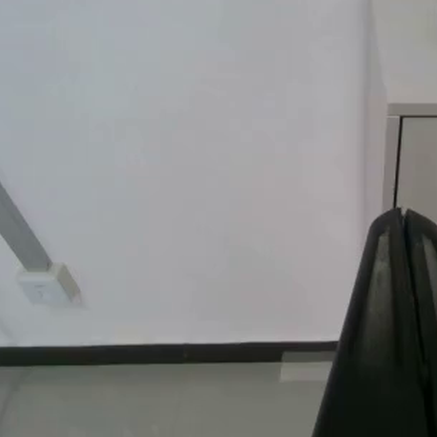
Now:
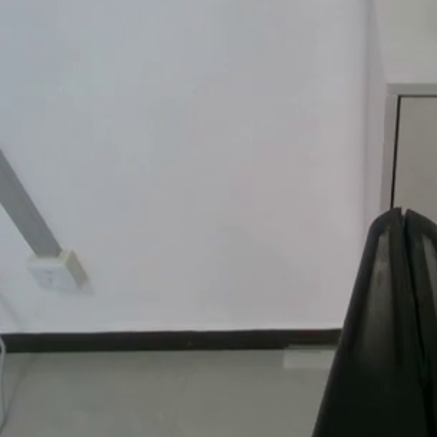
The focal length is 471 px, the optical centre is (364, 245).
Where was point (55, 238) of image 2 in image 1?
[45, 251]
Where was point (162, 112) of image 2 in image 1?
[155, 124]
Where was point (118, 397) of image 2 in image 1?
[111, 412]
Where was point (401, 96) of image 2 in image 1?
[404, 117]
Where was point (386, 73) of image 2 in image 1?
[387, 92]
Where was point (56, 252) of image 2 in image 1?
[47, 266]
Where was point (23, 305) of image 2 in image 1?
[13, 319]
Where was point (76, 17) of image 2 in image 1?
[65, 27]
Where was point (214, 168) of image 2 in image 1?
[208, 180]
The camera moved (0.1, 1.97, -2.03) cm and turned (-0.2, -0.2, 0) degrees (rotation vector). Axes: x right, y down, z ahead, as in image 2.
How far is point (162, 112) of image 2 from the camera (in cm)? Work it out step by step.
In image 1: (155, 124)
Lens distortion: small
With the camera's turn undone = (155, 124) rotated by (0.2, 0.2, 0) degrees = (157, 122)
Shift in y = 122 - 112 = 10 px
Pixels from centre = 122 - 245 = -123 px
Depth = (focal length * move down - pixels from centre * move ahead) / shift = (471 * 1.97 - (-123) * (-2.03)) / 10 = (927.87 - 249.69) / 10 = 678.18 / 10 = 67.8 cm
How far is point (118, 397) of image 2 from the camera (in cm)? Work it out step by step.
In image 1: (111, 412)
Lens distortion: small
With the camera's turn undone = (111, 412) rotated by (0.2, 0.2, 0) degrees = (113, 410)
Shift in y = 410 - 397 = 13 px
Pixels from centre = 410 - 245 = 165 px
Depth = (focal length * move down - pixels from centre * move ahead) / shift = (471 * 1.97 - 165 * (-2.03)) / 13 = (927.87 - (-334.95)) / 13 = 1262.82 / 13 = 97.1 cm
